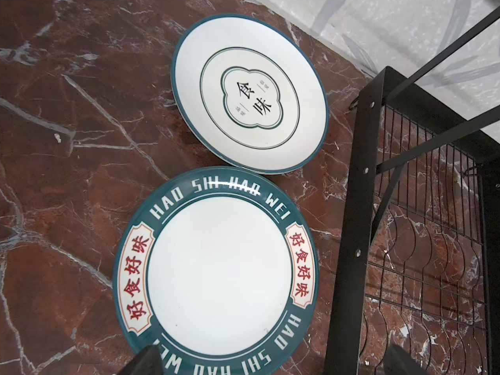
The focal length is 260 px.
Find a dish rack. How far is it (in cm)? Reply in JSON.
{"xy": [431, 181], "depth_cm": 45.5}
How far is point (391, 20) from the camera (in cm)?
41.2
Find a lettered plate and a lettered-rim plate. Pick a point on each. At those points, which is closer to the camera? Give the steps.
Lettered plate: at (216, 284), depth ≈ 26.6 cm
Lettered-rim plate: at (195, 371), depth ≈ 23.2 cm
Comparison: 23.2 < 26.6
Closer to the camera: lettered-rim plate
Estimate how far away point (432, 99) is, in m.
0.393
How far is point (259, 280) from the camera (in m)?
0.286
